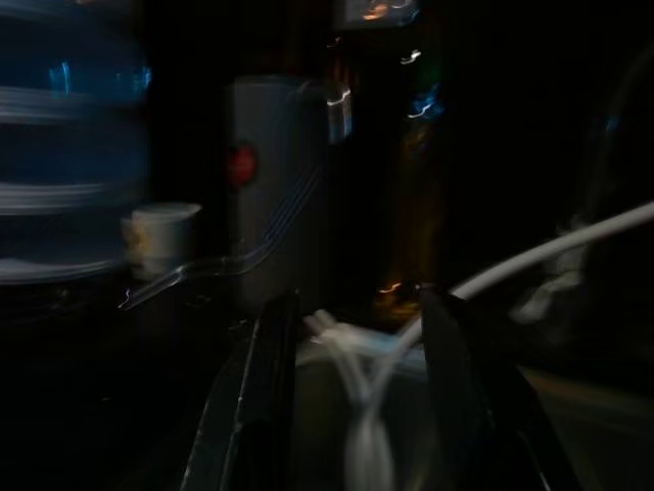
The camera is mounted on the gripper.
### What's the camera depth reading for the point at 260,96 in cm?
39.0 cm

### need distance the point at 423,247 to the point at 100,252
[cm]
40.3 cm

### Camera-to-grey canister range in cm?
40.6 cm

